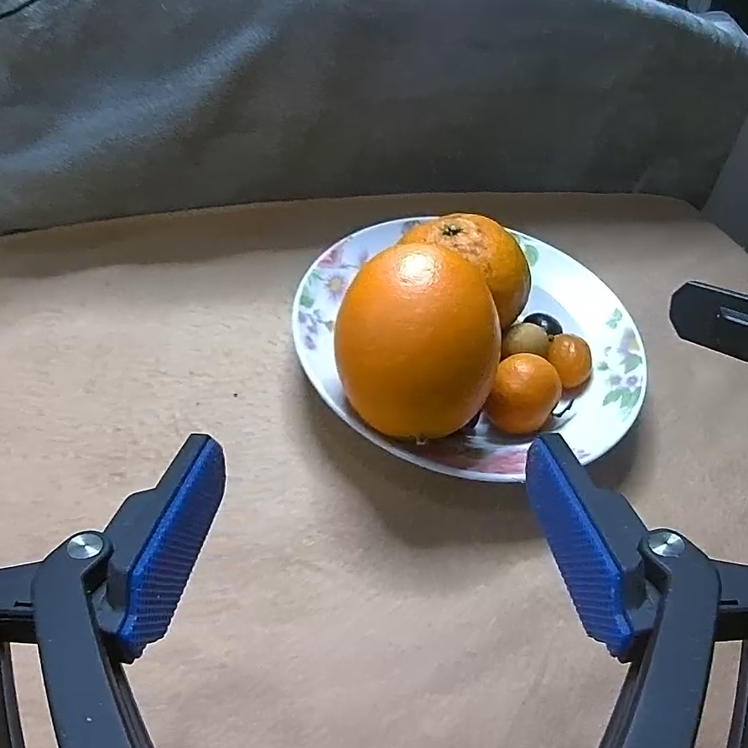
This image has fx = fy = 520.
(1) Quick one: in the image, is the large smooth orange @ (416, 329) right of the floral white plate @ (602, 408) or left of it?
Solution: Left
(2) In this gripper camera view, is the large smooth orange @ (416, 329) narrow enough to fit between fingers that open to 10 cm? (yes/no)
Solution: Yes
